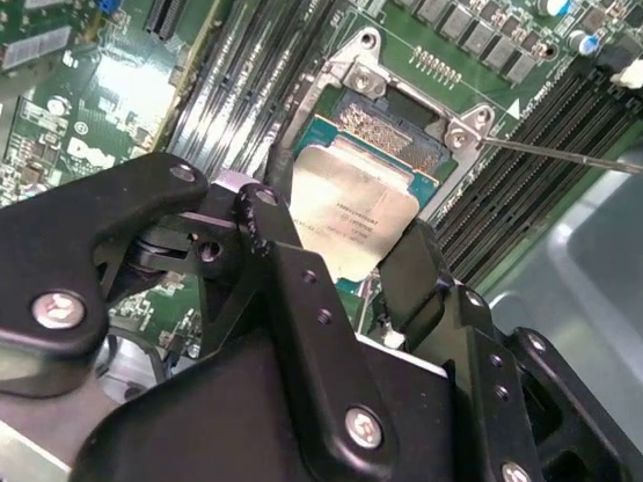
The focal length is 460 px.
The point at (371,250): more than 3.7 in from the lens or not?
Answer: yes
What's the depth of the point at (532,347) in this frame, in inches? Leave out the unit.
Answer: 4.4
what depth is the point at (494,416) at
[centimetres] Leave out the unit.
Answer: 7.9
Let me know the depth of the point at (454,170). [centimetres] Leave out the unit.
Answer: 19.9
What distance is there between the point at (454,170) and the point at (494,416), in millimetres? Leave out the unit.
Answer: 137
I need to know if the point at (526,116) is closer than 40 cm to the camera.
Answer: yes
